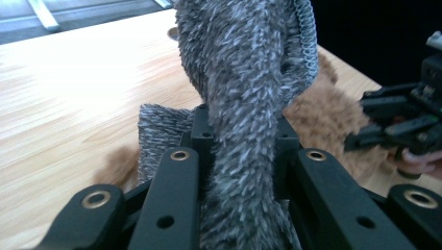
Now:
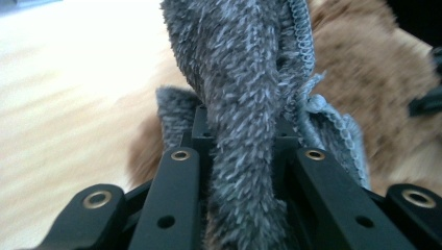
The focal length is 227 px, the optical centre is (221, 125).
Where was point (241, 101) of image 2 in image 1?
moved
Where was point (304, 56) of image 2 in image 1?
moved
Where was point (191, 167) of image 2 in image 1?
on the gripper
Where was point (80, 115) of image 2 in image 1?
[46, 155]
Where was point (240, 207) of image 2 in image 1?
moved
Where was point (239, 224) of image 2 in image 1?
moved
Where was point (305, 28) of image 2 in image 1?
moved
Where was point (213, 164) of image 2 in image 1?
on the gripper
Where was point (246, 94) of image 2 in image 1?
moved
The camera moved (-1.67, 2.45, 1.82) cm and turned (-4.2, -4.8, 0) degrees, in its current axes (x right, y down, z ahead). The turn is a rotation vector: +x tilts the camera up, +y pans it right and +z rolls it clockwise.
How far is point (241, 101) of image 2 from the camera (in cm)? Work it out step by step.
Same point in image 1: it moved, so can't triangulate
Estimated depth ≈ 8.0 cm
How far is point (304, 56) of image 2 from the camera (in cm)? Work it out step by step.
Same point in image 1: it moved, so can't triangulate
Estimated depth ≈ 10.3 cm
